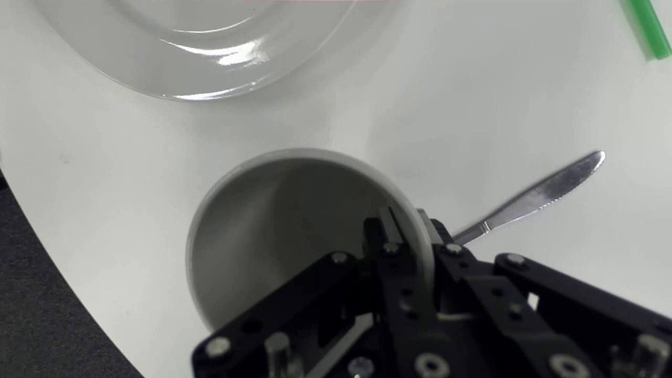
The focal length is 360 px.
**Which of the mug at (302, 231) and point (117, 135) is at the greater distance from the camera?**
point (117, 135)

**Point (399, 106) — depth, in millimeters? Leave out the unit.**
256

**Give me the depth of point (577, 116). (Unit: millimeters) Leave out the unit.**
244

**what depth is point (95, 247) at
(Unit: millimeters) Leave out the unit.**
317

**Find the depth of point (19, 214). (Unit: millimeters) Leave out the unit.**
1187

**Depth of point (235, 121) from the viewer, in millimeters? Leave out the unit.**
274

